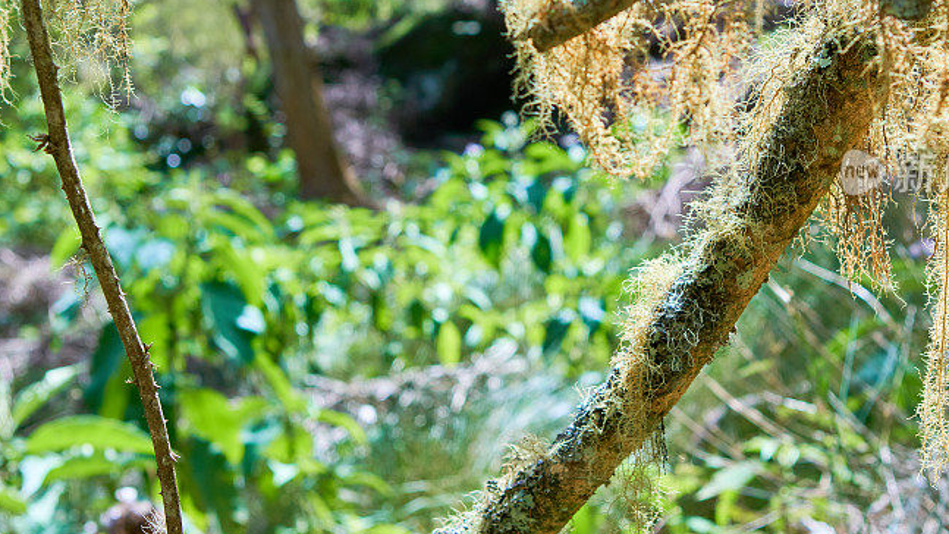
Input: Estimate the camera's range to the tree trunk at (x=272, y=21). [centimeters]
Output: 342.5 centimeters
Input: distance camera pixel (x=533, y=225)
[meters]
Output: 1.762 meters
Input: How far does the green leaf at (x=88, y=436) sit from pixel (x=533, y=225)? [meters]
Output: 0.674 meters
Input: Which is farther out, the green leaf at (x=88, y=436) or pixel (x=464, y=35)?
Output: pixel (x=464, y=35)
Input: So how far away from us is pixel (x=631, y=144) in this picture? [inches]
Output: 37.3 inches
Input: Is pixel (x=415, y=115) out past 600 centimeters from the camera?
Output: no
